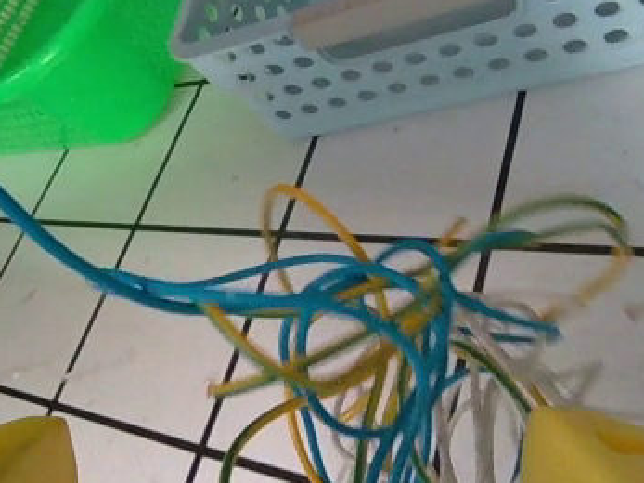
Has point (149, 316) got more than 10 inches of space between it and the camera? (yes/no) yes
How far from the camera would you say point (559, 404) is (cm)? approx. 24.3 centimeters
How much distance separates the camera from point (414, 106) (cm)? approx. 32.6 centimeters
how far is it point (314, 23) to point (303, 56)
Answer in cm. approx. 3.5 centimeters
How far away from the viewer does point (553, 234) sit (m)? approx. 0.273 meters
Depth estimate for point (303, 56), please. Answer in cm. approx. 30.1 centimeters
